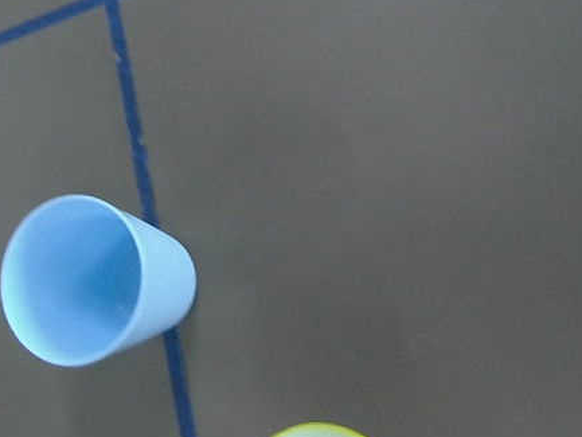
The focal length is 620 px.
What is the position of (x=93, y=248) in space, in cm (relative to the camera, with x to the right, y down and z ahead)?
(-11.1, 1.7, 34.6)

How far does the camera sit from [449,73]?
335 millimetres

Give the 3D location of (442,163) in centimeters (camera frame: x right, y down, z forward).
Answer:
(8.0, -2.9, 33.0)

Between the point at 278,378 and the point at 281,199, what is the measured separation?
0.319ft

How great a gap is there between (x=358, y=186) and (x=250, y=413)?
0.446ft

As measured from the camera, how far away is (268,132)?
1.173 ft

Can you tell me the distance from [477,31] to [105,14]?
23.3cm

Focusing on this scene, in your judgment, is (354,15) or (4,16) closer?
(354,15)

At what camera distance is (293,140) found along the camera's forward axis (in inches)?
13.91

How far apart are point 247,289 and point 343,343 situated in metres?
0.06

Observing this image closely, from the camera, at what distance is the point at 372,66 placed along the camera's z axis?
0.35 metres

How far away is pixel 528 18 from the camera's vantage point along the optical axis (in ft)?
1.08

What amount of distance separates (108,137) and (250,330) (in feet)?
0.49

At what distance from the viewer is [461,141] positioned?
1.081ft

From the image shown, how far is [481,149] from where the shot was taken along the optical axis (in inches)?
12.85

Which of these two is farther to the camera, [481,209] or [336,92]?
[336,92]

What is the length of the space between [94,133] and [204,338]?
0.15 m

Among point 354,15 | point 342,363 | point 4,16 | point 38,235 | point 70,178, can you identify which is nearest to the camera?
point 38,235

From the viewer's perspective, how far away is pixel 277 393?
33.8cm

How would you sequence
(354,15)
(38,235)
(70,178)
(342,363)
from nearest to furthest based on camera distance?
(38,235) → (342,363) → (354,15) → (70,178)

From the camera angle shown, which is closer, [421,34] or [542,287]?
[542,287]

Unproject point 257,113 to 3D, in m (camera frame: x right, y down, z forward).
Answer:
(-0.020, -0.061, 0.361)

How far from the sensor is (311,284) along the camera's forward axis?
1.118ft
